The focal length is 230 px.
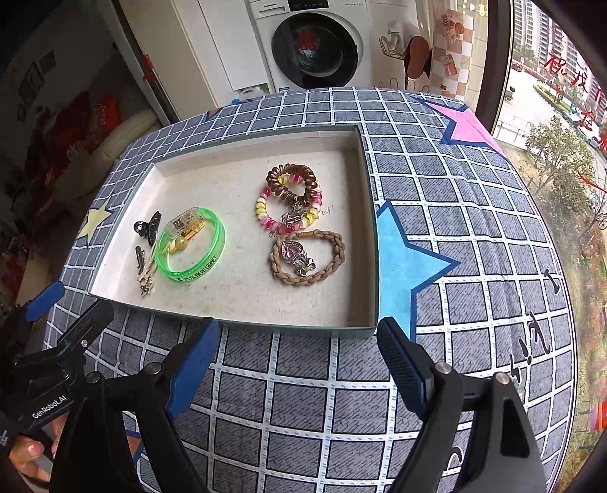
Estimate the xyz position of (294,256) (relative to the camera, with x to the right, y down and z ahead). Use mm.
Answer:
(-2, -2, 183)

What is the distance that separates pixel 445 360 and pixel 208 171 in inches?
12.83

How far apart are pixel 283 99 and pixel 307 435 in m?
0.46

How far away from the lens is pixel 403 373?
0.253 feet

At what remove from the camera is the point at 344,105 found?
31.0 centimetres

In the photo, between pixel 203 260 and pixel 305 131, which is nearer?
pixel 203 260

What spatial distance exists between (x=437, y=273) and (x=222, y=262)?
184 mm

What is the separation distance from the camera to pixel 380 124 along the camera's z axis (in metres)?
0.27

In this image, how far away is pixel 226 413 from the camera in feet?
0.46

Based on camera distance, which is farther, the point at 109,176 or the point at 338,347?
the point at 109,176

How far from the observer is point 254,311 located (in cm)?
17.5

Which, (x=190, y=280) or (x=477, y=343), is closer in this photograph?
(x=477, y=343)

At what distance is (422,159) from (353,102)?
0.17 m

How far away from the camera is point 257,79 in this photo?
1.08m

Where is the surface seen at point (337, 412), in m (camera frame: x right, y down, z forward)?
(0.027, 0.103, 0.131)

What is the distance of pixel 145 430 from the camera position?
0.136 ft

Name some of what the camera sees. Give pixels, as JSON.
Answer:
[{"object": "braided tan bracelet", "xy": [307, 258]}]

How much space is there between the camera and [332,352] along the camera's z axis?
0.15 m
